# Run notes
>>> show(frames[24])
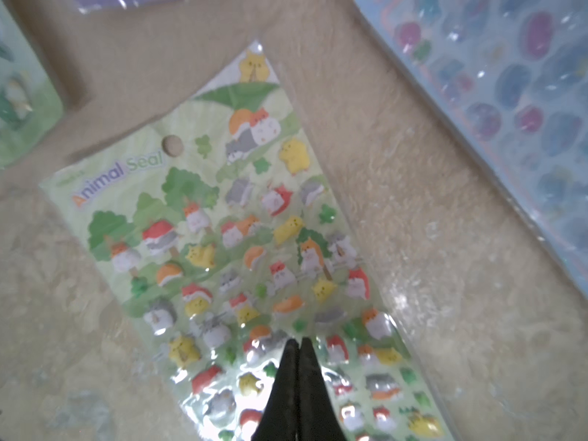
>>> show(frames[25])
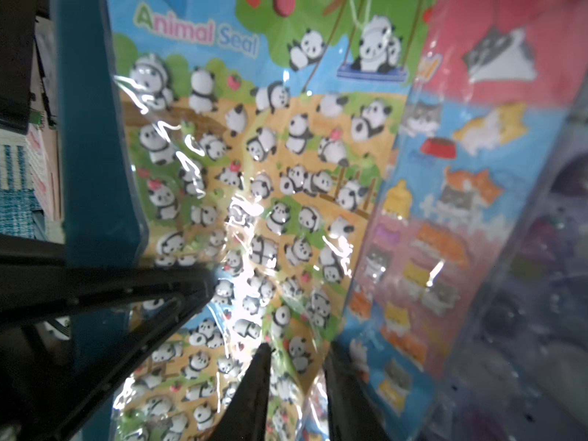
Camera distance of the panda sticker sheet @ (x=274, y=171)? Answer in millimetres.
Approximately 85 mm
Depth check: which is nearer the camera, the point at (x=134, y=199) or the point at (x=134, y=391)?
The point at (x=134, y=199)
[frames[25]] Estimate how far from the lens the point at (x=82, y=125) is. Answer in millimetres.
Approximately 76 mm
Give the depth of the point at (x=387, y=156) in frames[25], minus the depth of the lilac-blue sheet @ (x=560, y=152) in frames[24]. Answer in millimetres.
-23 mm
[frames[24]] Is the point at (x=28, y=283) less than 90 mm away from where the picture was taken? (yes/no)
No
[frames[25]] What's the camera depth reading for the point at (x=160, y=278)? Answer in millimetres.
Approximately 89 mm
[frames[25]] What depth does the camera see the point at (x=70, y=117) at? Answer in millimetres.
Approximately 75 mm
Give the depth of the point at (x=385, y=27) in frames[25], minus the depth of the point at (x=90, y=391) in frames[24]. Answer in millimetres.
-56 mm
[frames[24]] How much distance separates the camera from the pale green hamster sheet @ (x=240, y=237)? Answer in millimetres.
Approximately 104 mm
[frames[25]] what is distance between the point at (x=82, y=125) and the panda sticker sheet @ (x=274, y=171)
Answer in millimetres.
Approximately 60 mm
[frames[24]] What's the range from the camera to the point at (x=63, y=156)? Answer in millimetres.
Approximately 103 mm
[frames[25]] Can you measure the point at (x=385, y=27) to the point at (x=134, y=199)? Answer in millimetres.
Approximately 90 mm
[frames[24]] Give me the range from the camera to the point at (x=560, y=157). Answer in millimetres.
Approximately 90 mm
